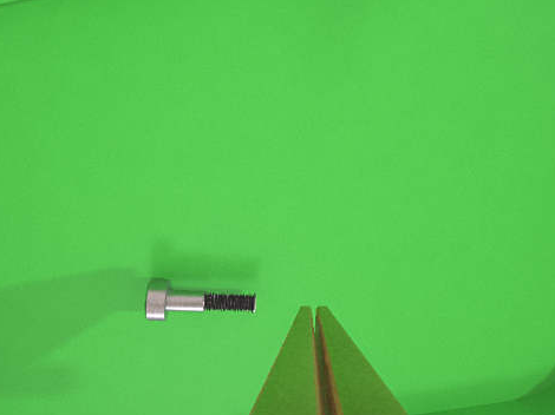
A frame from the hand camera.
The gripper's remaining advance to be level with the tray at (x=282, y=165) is 0.038 m.
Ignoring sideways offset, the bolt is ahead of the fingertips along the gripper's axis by 0.028 m.
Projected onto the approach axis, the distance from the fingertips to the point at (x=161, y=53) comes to 0.037 m.
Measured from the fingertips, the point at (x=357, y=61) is 0.061 m away.
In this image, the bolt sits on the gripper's left.
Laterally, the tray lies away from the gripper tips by 0.006 m to the left.
